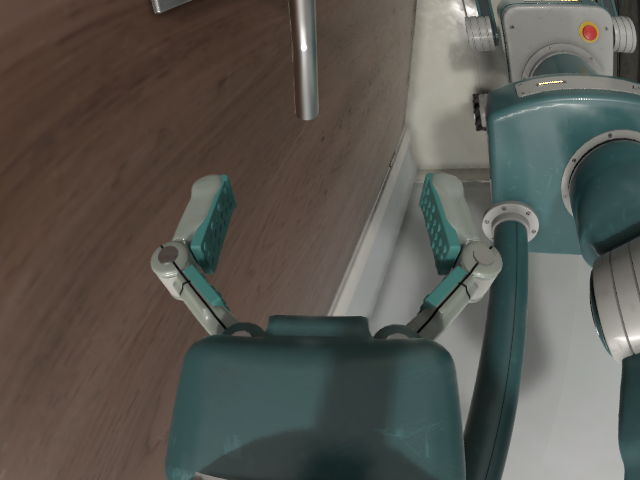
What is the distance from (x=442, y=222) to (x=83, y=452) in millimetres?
245

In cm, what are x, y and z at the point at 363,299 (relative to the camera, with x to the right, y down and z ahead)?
(12.8, 17.5, 94.9)

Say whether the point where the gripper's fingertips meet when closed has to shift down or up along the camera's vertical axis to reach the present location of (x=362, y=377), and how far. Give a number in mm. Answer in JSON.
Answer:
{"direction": "down", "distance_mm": 44}

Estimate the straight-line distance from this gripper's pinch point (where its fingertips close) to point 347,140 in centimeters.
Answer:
44.2

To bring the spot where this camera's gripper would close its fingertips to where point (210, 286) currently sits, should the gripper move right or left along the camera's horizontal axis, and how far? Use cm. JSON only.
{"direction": "left", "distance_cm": 3.2}

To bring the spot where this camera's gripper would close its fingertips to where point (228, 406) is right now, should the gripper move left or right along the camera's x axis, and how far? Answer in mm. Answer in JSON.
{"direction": "left", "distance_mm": 19}

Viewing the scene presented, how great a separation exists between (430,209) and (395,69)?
828 millimetres

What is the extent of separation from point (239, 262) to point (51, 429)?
21.5 cm

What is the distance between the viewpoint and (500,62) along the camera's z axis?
910 mm

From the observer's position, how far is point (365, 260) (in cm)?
92.3

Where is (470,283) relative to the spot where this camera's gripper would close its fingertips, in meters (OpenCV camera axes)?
(0.038, 0.031, -0.037)

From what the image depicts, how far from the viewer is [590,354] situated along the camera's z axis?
2.058 ft

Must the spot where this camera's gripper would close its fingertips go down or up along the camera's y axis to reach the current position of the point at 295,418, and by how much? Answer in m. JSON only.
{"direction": "down", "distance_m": 0.050}

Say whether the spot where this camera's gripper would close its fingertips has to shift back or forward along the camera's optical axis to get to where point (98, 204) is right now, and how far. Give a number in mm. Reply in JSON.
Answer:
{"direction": "forward", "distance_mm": 20}

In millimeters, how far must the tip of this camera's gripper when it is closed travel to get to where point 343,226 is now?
563

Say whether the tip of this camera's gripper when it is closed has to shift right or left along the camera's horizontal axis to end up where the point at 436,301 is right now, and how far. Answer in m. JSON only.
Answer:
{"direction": "right", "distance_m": 0.027}

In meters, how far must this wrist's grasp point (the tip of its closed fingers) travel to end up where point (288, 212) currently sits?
0.265

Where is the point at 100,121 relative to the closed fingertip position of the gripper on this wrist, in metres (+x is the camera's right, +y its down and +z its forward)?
(-0.106, -0.036, 0.006)

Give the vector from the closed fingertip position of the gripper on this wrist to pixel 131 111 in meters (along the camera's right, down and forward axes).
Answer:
(-0.099, -0.046, 0.022)

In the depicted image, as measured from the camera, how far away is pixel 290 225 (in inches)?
15.66
